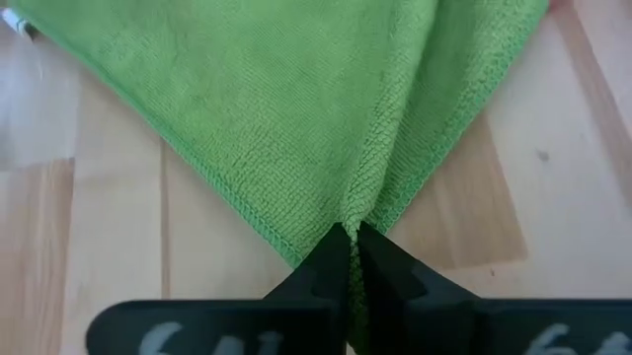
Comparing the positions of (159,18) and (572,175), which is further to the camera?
(159,18)

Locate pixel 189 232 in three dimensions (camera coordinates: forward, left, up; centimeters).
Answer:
(12.2, 5.0, -2.0)

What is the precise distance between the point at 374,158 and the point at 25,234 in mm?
149

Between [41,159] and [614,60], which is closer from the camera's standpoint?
[614,60]

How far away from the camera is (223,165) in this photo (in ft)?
0.397

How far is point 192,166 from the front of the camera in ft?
0.423

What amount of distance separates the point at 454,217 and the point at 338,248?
47 millimetres

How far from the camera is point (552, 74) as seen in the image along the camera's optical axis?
0.370 feet

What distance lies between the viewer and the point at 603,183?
0.102m

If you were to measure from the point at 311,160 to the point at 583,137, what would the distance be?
92 mm

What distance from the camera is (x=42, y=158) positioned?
143 mm

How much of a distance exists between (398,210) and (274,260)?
0.047 meters

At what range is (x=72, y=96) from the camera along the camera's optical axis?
5.86 inches

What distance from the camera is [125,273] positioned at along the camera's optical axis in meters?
0.122

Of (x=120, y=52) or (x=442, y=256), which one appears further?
(x=120, y=52)

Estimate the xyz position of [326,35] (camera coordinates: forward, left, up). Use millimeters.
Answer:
(131, -3, 60)

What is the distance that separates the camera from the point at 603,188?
3.99 inches
